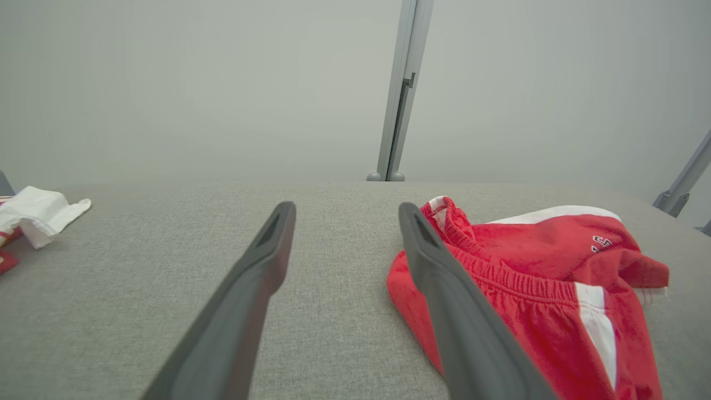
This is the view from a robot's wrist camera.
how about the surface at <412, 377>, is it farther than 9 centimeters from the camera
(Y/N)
Y.
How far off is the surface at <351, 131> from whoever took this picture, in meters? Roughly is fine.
About 0.69 meters.
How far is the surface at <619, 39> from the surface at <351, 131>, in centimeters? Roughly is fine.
About 71 centimeters.
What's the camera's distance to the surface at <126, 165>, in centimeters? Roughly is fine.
About 66 centimeters.
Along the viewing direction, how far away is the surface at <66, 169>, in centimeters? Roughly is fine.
About 65 centimeters.
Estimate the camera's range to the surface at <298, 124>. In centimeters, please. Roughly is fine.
About 66 centimeters.
